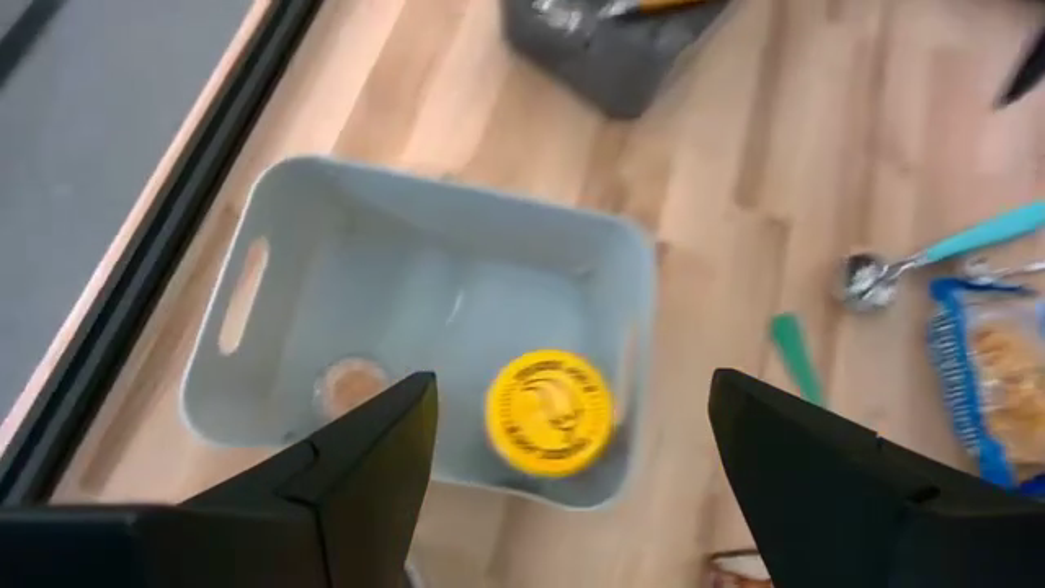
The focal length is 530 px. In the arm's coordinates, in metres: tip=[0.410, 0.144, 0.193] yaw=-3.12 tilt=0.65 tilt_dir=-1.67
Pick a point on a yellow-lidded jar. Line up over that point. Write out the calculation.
Yellow-lidded jar: at (549, 407)
Where the gripper would land: (532, 423)
Error right in the picture ≈ 0.006 m
Error up in the picture ≈ 0.006 m
Picture right, in the arm's axes = (cos(yaw), sin(yaw)) = (cos(-3.12), sin(-3.12)) = (-1.000, -0.022)
Picture up, in the arm's axes = (-sin(yaw), cos(yaw)) = (0.022, -1.000)
Move = error right × picture right + error up × picture up = 0.006 × (-1.000, -0.022) + 0.006 × (0.022, -1.000) = (-0.006, -0.006) m
New position = tip + move = (0.410, 0.144) + (-0.006, -0.006) = (0.404, 0.138) m
Length of the move = √((-0.006)² + (-0.006)²) = 0.008 m
Lined up before the move (within 0.02 m)? 0.008 < 0.02, so yes
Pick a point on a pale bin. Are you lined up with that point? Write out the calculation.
Pale bin: at (629, 286)
Where the gripper would land: (532, 423)
Error right in the picture ≈ 0.056 m
Error up in the picture ≈ 0.073 m
Picture right, in the arm's axes = (cos(yaw), sin(yaw)) = (cos(-3.12), sin(-3.12)) = (-1.000, -0.022)
Picture up, in the arm's axes = (-sin(yaw), cos(yaw)) = (0.022, -1.000)
Move = error right × picture right + error up × picture up = 0.056 × (-1.000, -0.022) + 0.073 × (0.022, -1.000) = (-0.054, -0.074) m
New position = tip + move = (0.410, 0.144) + (-0.054, -0.074) = (0.356, 0.070) m
Length of the move = √((-0.054)² + (-0.074)²) = 0.092 m
Lined up (within 0.02 m)? 0.092 ≥ 0.02, so no
